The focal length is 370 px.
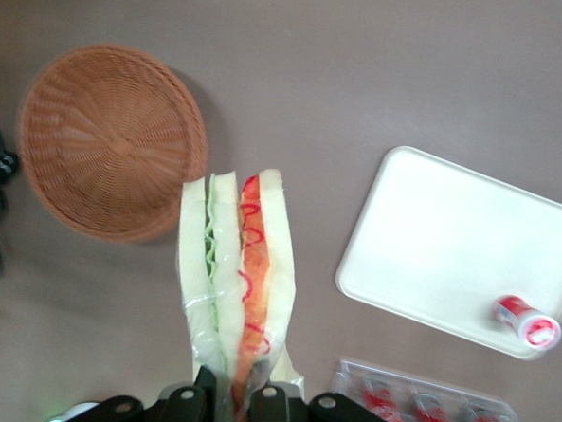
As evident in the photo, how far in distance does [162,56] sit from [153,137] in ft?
0.42

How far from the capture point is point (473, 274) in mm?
606

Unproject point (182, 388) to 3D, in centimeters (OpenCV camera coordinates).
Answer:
(-3.1, 5.6, 11.5)

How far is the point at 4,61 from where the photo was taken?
601mm

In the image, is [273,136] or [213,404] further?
[273,136]

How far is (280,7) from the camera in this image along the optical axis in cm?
56.1

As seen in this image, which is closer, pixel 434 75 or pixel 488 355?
pixel 434 75

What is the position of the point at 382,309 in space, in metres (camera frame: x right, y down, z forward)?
(0.175, 0.170, 0.627)

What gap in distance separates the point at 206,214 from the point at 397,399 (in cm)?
63.5

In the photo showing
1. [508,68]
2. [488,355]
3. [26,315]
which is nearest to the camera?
[508,68]

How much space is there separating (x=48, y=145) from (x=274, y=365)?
0.60 meters

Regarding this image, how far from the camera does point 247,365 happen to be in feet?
0.45

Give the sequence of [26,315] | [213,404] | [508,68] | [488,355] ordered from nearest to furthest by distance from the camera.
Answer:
[213,404], [508,68], [488,355], [26,315]

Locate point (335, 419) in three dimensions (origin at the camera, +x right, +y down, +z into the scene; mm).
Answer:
(15, 57, 98)

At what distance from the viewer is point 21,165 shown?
2.061 ft

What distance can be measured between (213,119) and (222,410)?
51.9 cm

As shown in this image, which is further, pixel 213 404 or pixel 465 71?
pixel 465 71

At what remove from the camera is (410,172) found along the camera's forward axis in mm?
586

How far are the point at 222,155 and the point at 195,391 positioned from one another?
0.52m

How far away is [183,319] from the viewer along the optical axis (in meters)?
0.66

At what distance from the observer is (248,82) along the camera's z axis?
0.58 metres

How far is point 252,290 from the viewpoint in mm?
147

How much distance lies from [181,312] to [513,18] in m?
0.71
